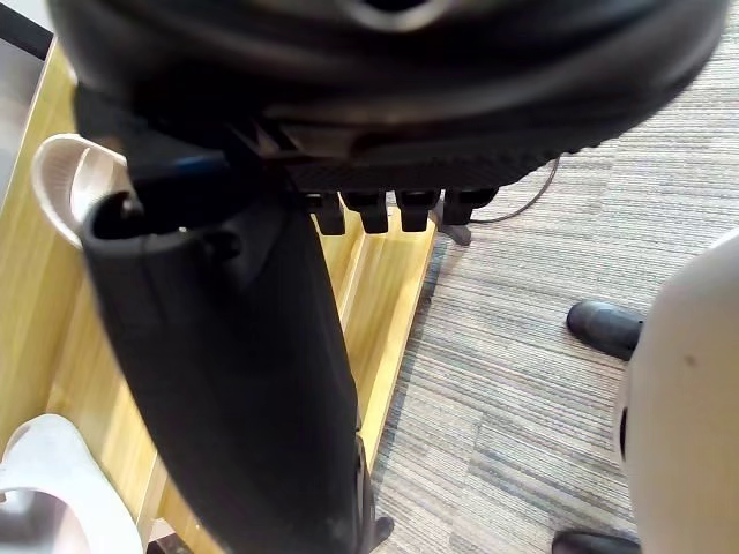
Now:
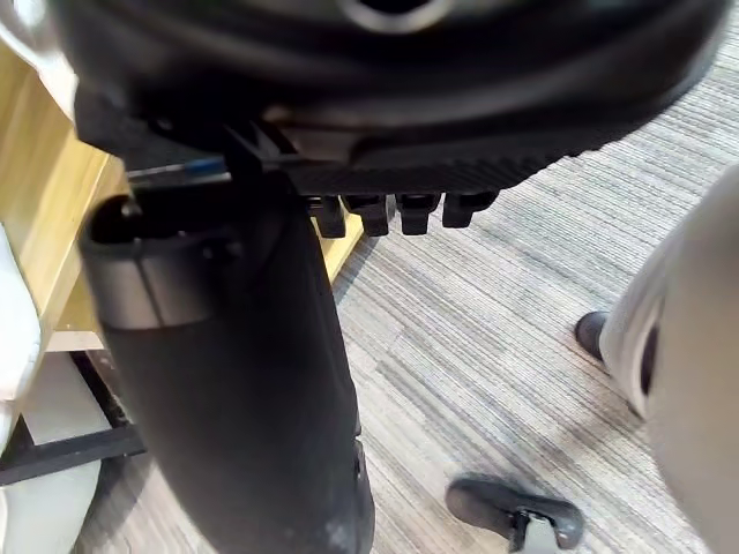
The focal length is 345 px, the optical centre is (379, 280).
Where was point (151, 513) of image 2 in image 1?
out of view
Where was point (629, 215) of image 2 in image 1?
[671, 235]
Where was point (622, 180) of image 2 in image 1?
[648, 207]
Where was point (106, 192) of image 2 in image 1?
hidden
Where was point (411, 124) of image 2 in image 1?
on the gripper
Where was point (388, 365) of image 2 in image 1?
[480, 463]
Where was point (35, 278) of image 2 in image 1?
[117, 479]
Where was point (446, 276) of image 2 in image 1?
[508, 346]
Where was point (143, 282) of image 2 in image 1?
on the gripper
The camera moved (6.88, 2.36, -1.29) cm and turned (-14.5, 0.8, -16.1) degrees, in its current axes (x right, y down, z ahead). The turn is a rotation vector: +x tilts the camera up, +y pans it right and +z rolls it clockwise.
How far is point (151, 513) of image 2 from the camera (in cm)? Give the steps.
In image 1: out of view, so can't triangulate
Depth: about 84.8 cm
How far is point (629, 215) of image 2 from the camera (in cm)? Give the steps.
In image 1: (671, 235)
Lens distortion: small
Without the rotation = (671, 235) rotated by (14.5, -0.8, 16.1) degrees = (686, 231)
Shift in x = 686 - 629 = 57 px
Pixels from centre = 686 - 379 = 307 px
Depth = (focal length * move right - pixels from centre * move ahead) / shift = (345 * 6.88 - 307 * (-1.29)) / 57 = (2373.6 - (-396.03)) / 57 = 2769.63 / 57 = 48.6 cm
